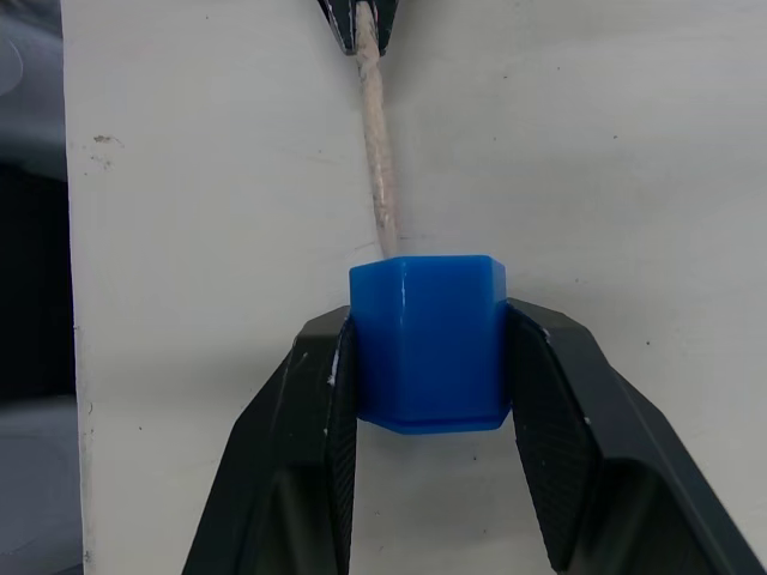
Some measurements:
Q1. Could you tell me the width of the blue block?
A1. 2.7cm.

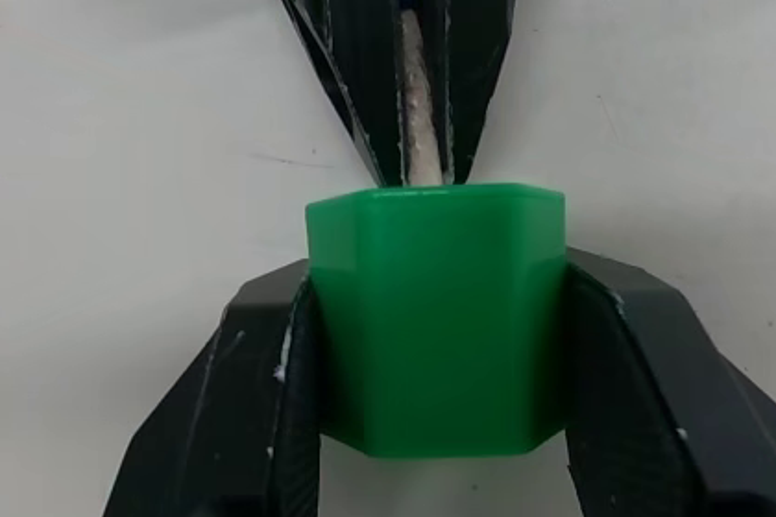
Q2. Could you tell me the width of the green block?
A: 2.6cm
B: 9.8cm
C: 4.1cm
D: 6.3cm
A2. A

